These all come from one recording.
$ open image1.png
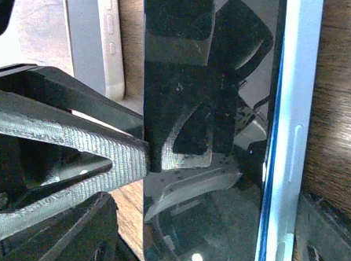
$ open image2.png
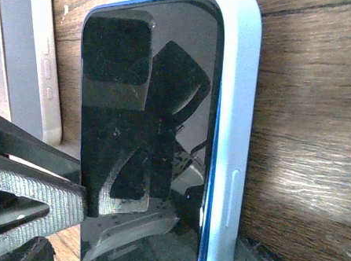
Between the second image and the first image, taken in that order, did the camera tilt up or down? down
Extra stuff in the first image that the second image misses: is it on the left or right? left
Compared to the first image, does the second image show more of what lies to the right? yes
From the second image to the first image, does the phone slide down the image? no
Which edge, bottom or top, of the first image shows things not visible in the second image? bottom
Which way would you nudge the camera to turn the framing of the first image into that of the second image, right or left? right
